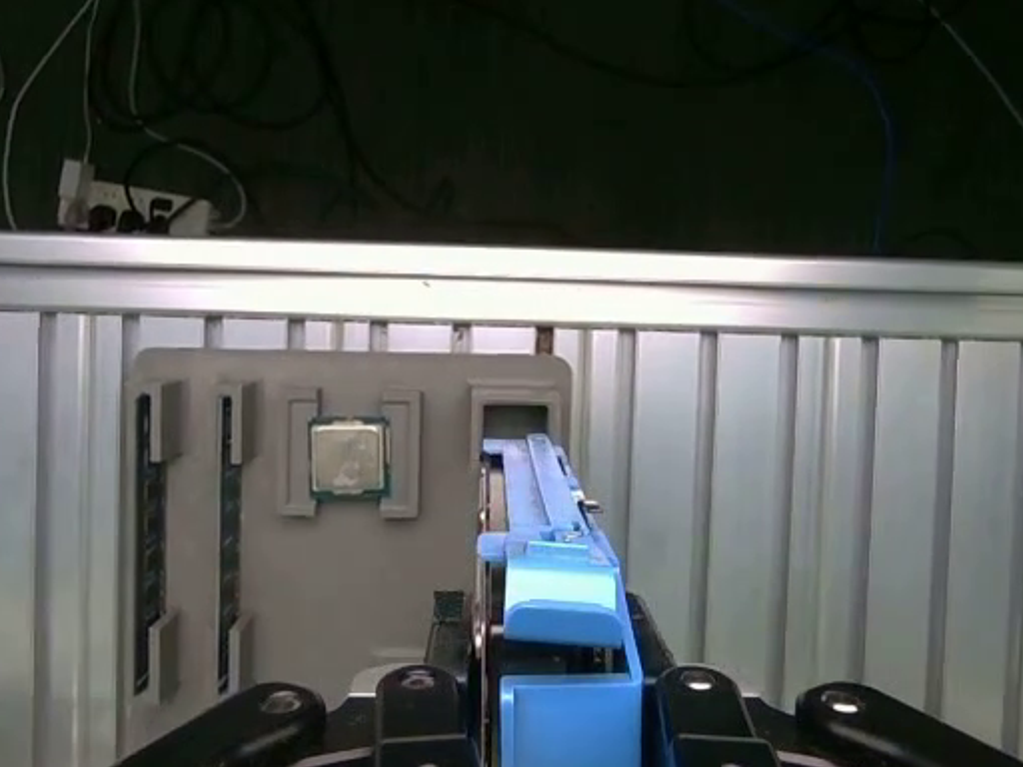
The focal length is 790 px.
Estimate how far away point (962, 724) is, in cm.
38.9
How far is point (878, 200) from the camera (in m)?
1.220
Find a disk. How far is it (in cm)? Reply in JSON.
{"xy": [550, 580], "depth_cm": 13.2}
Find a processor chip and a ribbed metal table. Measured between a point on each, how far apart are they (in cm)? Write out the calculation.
Processor chip: pixel (348, 460), depth ≈ 36.0 cm
Ribbed metal table: pixel (858, 492), depth ≈ 38.5 cm
Difference in the image plane ≈ 24.5 cm
Depth difference = 38.5 − 36.0 = 2.5 cm
Distance = √(difference in the image plane² + depth difference²) = √(24.5² + 2.5²) = 24.6 cm
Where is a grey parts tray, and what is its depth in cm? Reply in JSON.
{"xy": [348, 632], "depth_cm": 37.5}
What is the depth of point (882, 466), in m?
0.385
